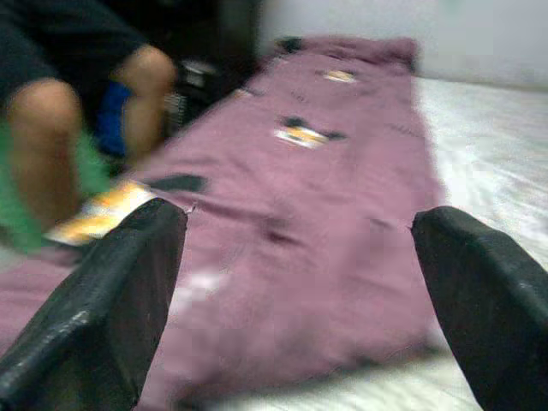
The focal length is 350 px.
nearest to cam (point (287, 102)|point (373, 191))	point (373, 191)
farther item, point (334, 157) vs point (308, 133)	point (308, 133)
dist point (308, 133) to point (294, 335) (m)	0.496
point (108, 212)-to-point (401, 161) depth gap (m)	0.166
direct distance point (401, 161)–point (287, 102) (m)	0.355
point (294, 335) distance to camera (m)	0.265
